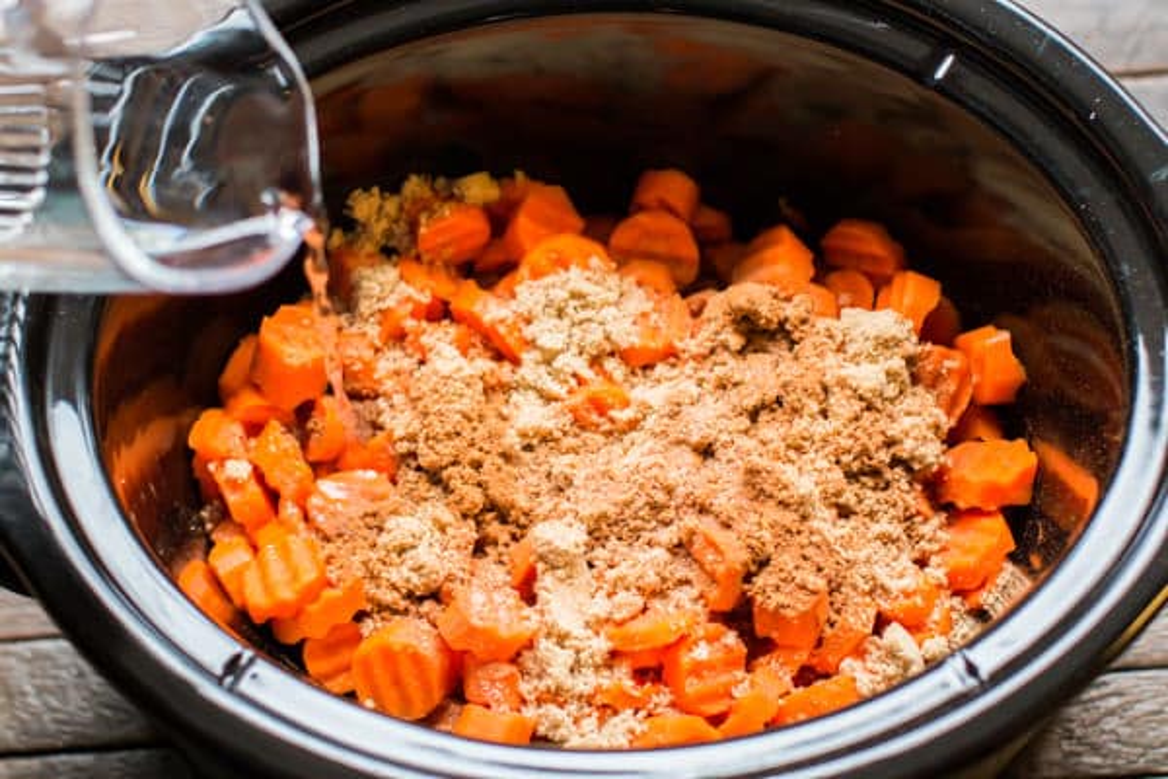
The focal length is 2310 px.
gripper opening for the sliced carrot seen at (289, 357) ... 2.0cm.
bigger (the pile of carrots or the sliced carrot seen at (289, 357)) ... The pile of carrots.
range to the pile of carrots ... 62.6cm.
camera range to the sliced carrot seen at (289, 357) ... 66.7cm.
